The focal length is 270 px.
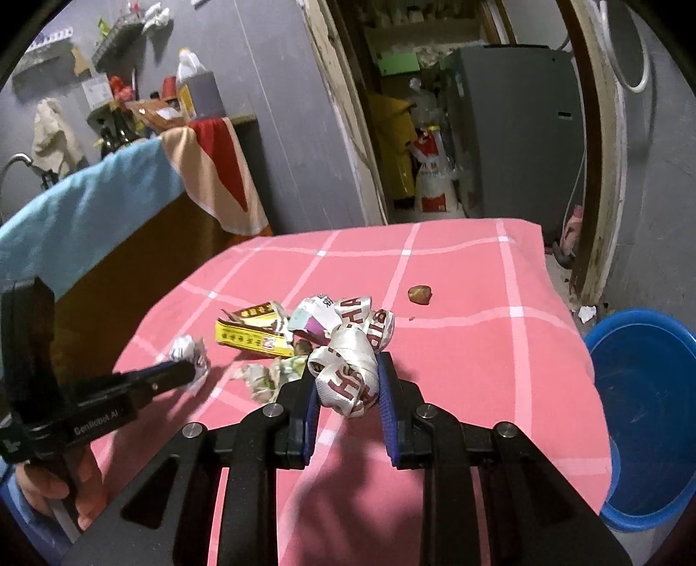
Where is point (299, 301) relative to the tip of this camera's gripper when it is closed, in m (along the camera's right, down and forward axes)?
(-0.048, -0.025, 0.138)

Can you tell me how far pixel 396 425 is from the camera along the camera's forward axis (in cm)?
7.2

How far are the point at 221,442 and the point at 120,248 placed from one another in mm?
369

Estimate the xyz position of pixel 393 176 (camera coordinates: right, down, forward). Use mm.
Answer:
(282, -669, 1468)

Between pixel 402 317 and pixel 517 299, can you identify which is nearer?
pixel 517 299

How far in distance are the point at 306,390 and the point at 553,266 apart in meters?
1.160

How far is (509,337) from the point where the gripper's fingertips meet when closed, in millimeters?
103

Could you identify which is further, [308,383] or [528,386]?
[528,386]

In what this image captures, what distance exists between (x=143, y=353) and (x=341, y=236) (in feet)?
0.956

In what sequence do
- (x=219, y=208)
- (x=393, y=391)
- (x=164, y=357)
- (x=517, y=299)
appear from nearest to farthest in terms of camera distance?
(x=393, y=391), (x=517, y=299), (x=164, y=357), (x=219, y=208)

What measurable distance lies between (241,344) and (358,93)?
2.085 feet

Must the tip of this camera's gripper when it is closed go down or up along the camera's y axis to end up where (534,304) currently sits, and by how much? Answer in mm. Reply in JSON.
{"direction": "up", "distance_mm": 26}

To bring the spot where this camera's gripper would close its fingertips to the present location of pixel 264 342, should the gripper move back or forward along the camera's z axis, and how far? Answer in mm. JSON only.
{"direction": "forward", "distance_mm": 72}

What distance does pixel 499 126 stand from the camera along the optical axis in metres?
0.688

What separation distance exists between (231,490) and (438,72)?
1566mm

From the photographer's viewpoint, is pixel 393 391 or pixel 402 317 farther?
pixel 402 317

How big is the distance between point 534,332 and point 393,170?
1.502 meters

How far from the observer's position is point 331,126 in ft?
1.814

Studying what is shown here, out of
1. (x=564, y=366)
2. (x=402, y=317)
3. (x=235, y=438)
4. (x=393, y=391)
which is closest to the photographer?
(x=235, y=438)

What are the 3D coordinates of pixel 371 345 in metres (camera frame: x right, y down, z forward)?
(0.011, 0.024, 0.114)

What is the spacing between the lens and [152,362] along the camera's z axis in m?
0.227

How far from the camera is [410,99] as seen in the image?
47.88 inches

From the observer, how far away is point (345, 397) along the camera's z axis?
89 millimetres

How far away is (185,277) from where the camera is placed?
410 mm

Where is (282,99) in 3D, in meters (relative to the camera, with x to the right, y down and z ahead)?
(-0.153, -0.466, 0.520)

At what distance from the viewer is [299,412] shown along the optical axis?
0.077m

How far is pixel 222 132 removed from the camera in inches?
17.51
